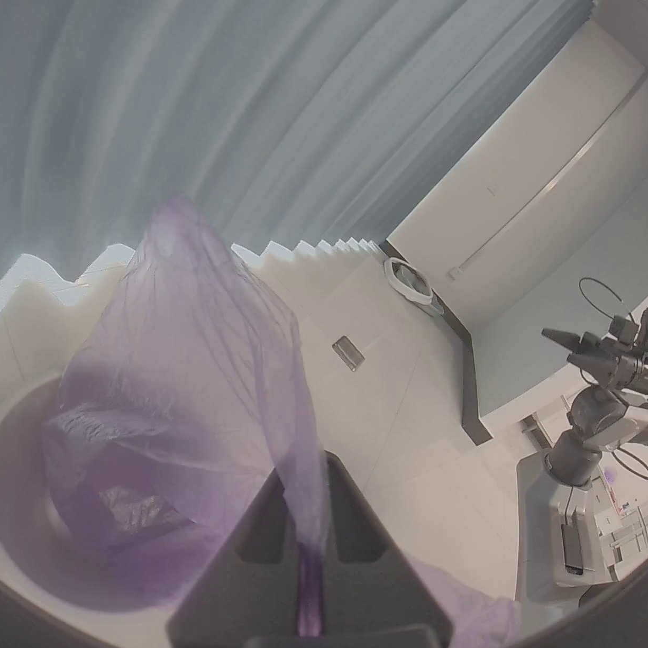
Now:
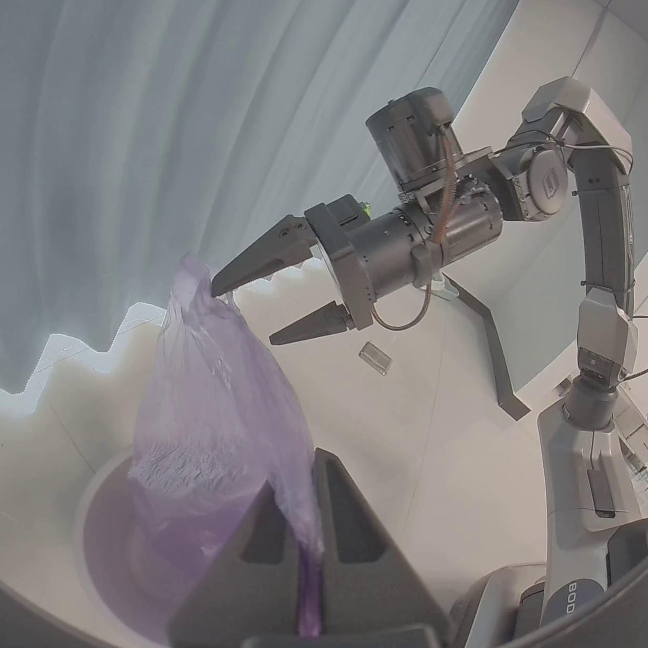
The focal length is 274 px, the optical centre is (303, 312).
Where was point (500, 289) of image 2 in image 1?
[485, 317]
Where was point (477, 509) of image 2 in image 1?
[422, 525]
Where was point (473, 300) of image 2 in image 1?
[456, 321]
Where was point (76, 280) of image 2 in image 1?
[60, 201]
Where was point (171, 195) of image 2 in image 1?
[175, 138]
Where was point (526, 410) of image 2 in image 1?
[487, 437]
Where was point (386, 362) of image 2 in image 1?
[359, 359]
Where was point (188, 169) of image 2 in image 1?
[199, 115]
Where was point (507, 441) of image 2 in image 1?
[464, 466]
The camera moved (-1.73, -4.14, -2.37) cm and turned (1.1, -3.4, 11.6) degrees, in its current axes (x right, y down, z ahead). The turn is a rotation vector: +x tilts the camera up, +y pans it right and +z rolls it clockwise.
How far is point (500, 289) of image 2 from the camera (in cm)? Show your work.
In image 1: (485, 317)
Lens distortion: too large to triangulate
Depth ≈ 179.5 cm
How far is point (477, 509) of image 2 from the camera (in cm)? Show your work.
In image 1: (422, 525)
Lens distortion: too large to triangulate
Depth ≈ 60.3 cm
